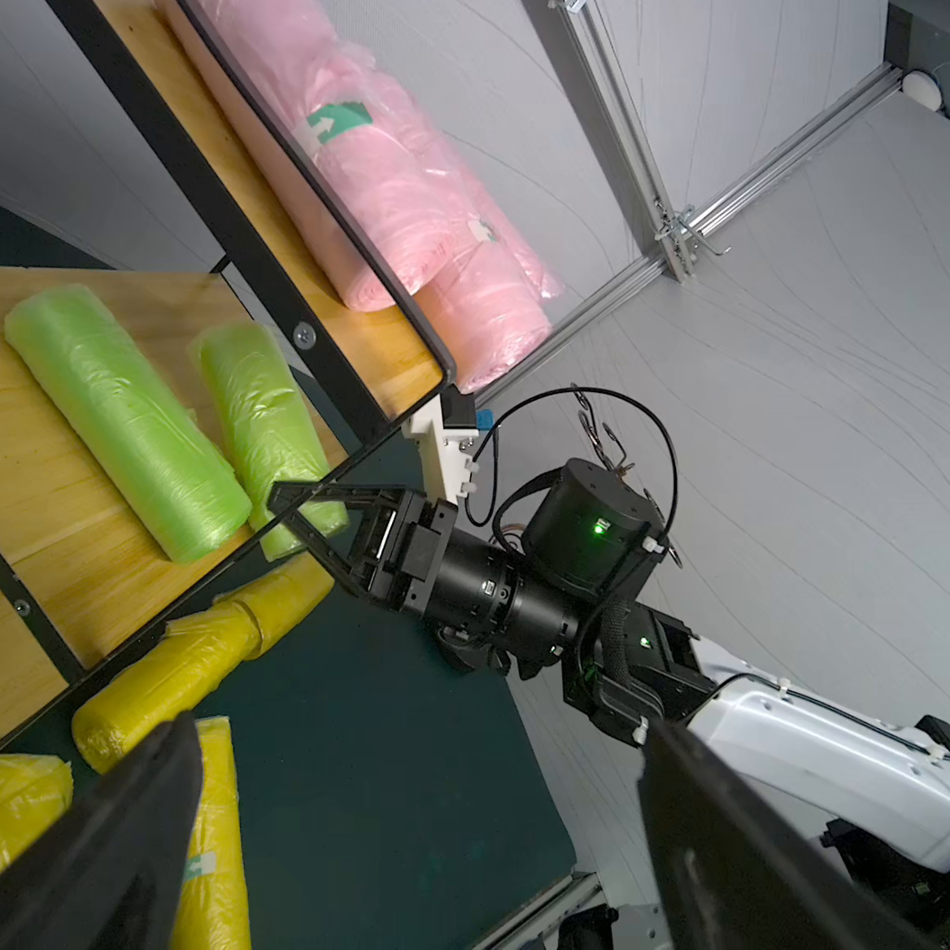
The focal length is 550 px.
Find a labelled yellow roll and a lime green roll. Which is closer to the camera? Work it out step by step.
Labelled yellow roll: at (212, 639), depth ≈ 43.2 cm
Lime green roll: at (98, 378), depth ≈ 26.5 cm
Comparison: 26.5 < 43.2
Closer: lime green roll
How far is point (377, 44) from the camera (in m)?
0.57
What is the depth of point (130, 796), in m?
0.07
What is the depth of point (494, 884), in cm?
59.4
